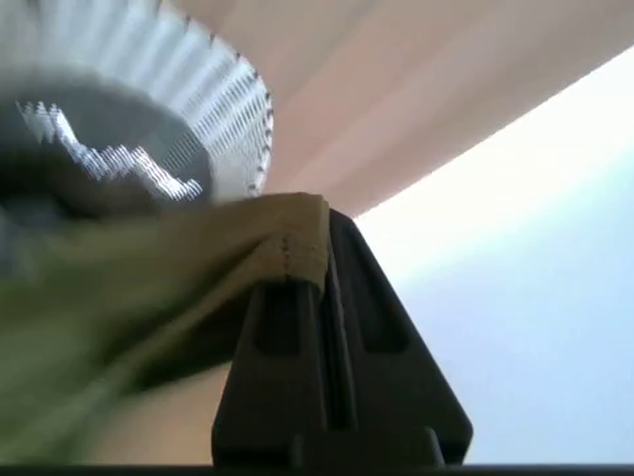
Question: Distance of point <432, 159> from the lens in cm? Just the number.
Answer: 87.4

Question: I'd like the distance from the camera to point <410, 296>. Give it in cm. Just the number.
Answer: 88.3

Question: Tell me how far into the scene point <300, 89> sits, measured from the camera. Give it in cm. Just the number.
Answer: 73.1

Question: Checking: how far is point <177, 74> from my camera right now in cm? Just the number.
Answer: 60.2

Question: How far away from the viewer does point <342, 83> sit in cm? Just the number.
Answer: 72.1

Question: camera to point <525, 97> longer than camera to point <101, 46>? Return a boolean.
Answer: True

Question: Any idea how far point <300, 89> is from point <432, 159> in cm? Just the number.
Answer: 30.9

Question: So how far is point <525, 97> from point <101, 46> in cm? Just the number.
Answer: 64.5

